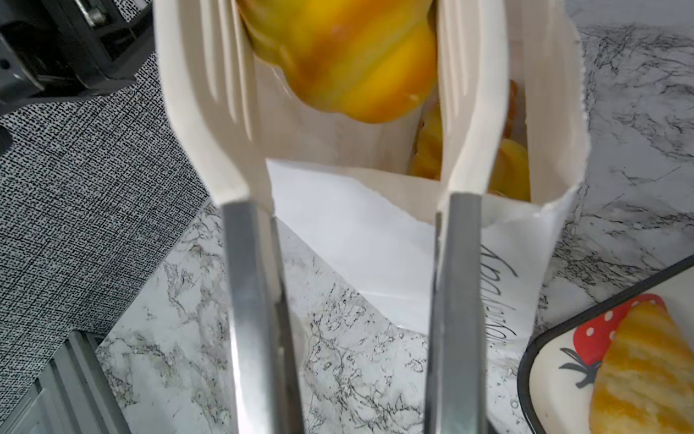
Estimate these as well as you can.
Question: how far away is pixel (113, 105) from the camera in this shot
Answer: 47.7cm

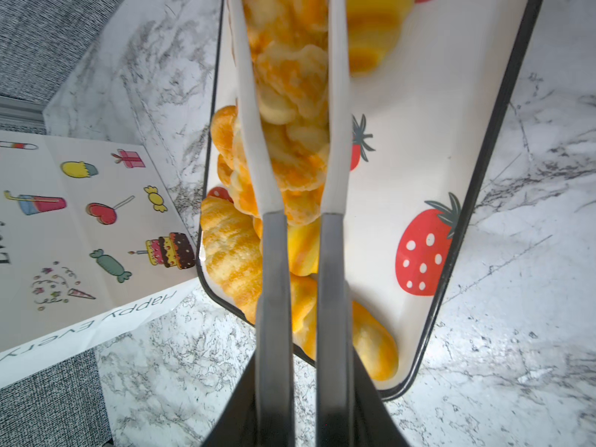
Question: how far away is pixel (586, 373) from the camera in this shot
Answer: 15.8cm

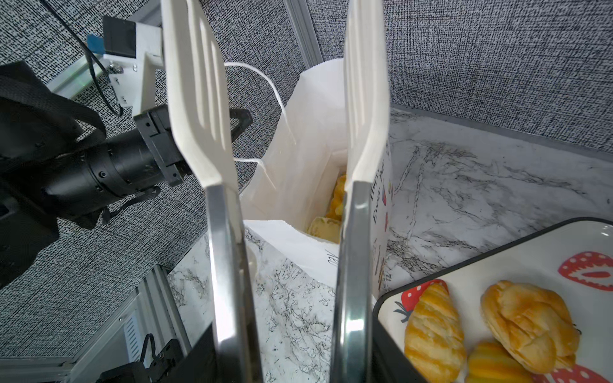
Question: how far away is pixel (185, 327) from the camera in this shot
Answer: 47.6cm

